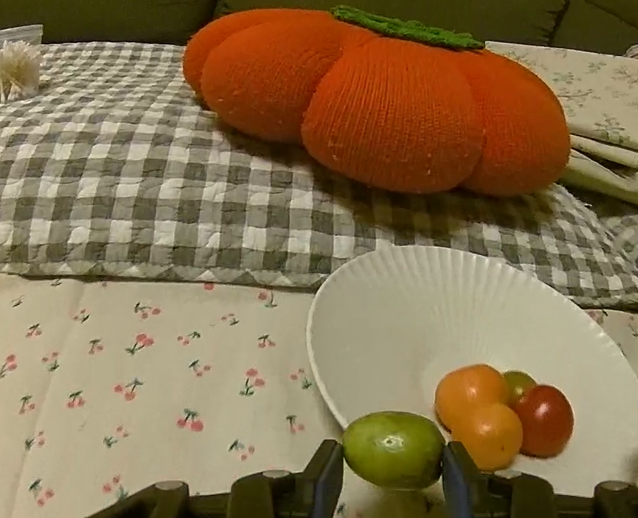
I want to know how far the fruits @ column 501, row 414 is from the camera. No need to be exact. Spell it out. eight inches
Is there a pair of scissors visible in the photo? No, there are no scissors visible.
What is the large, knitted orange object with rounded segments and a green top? It is a plush cushion shaped like a pumpkin.
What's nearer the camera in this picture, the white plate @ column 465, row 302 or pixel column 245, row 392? pixel column 245, row 392
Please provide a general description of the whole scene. A gripper holds a small green fruit near a white dish containing several small orange, red and green fruits. The dish rests on a pale fabric with a cherry print. Behind it, a knitted orange object with a green top lies on a grey-and-white checkered quilt.
